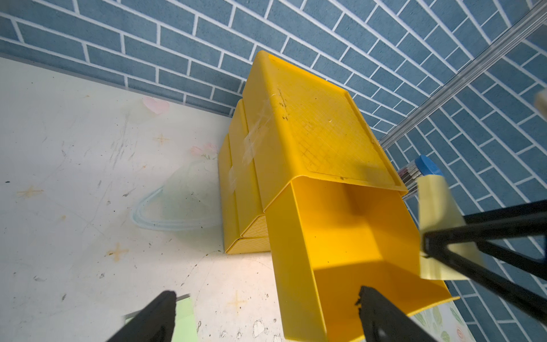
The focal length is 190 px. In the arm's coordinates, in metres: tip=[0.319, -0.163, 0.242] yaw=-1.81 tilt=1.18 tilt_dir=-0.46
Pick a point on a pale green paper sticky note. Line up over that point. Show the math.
Pale green paper sticky note: at (185, 323)
Spot straight below the gripper: (187, 324)
Gap right in the picture ≈ -0.003 m
Gap up in the picture ≈ 0.001 m
Picture right, in the arm's axes = (cos(yaw), sin(yaw)) = (cos(-1.81), sin(-1.81)) = (-0.237, -0.972)
Picture up, in the arm's axes = (-sin(yaw), cos(yaw)) = (0.972, -0.237)
Move = gap right * picture right + gap up * picture up = -0.003 * (-0.237, -0.972) + 0.001 * (0.972, -0.237) = (0.002, 0.003) m
Goal = tip + move = (0.319, -0.163) + (0.002, 0.003) = (0.321, -0.160) m
Distance to move = sqrt(0.002^2 + 0.003^2) = 0.004 m
Lined up before moving (within 0.02 m)? 0.004 < 0.02, so yes
